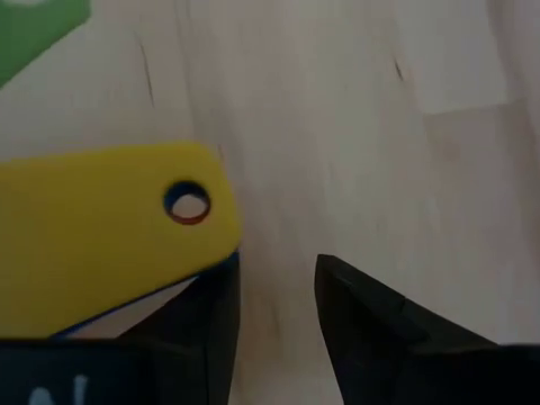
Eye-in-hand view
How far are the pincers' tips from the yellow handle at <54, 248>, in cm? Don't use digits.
seven centimetres
